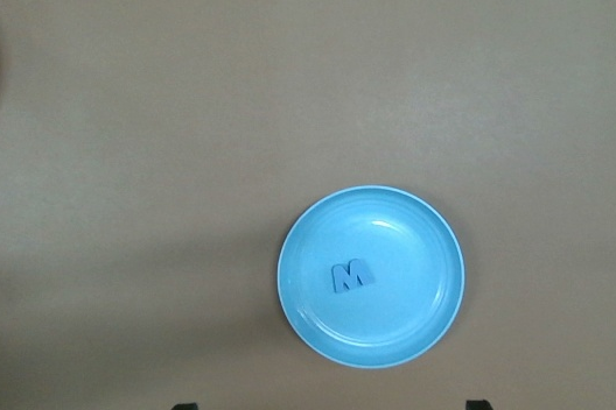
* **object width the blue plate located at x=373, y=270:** 19.7 cm
